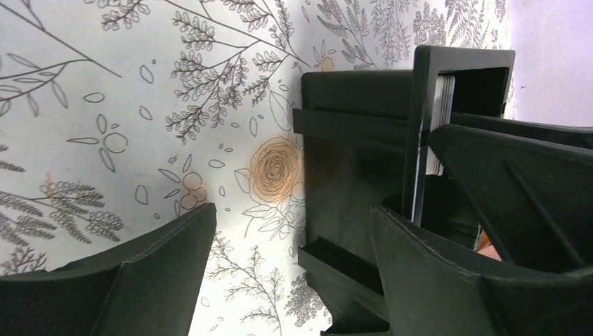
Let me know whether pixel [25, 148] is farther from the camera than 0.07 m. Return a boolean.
True
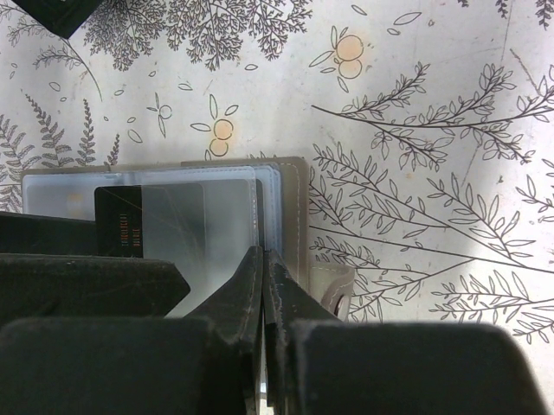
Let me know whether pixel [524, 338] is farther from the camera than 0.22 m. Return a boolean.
False
